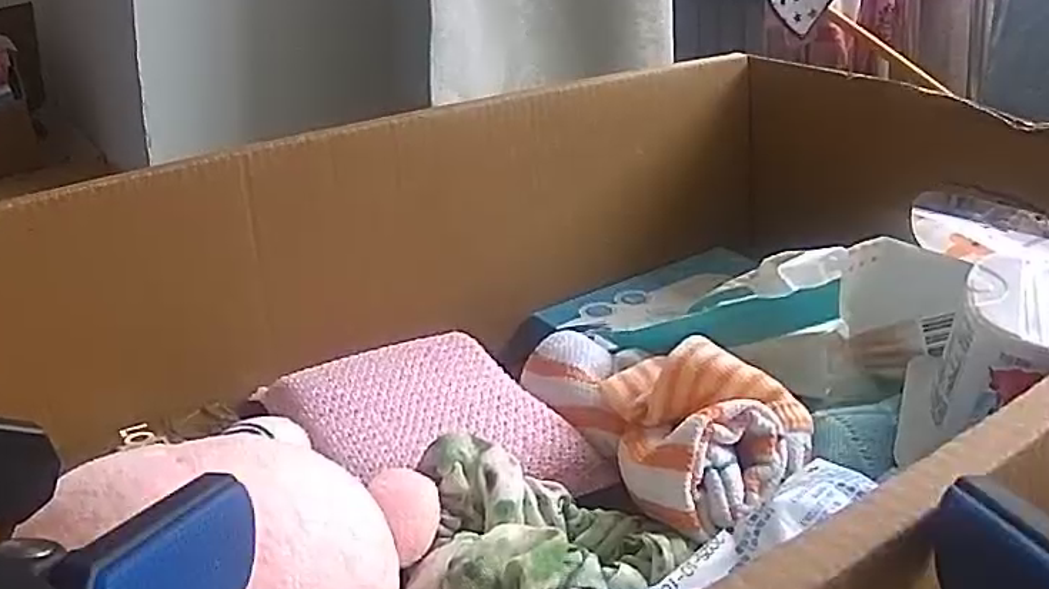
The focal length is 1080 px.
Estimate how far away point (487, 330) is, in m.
0.472
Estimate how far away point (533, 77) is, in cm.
89.2
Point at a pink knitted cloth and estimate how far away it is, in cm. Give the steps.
Position in the image: (373, 412)
Edge pixels: (258, 396), (560, 416)
Span in pixels = sqrt((560 - 258)^2 + (416 - 396)^2) = 303 px
True span ≈ 10.2 cm
Distance from the camera = focal length * true span / span in pixels = 1080 * 10.2 / 303 = 36.4 cm
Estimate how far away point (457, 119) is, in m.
0.451
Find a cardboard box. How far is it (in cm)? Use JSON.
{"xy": [143, 297], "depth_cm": 37.4}
